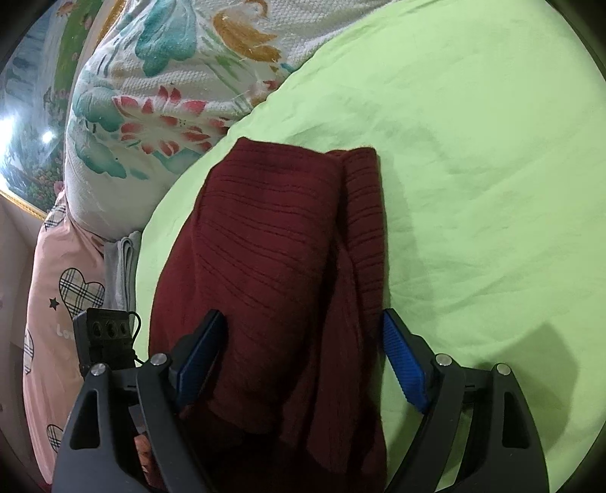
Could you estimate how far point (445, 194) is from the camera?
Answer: about 4.0 inches
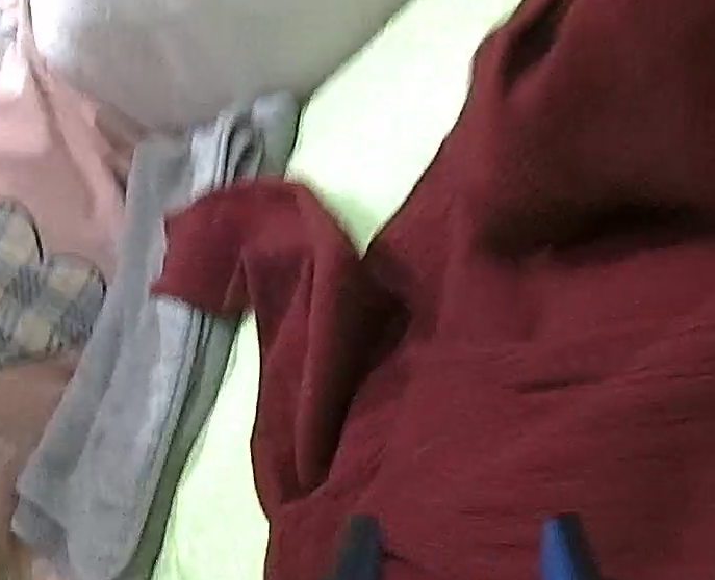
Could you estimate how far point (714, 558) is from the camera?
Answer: about 5.0 inches
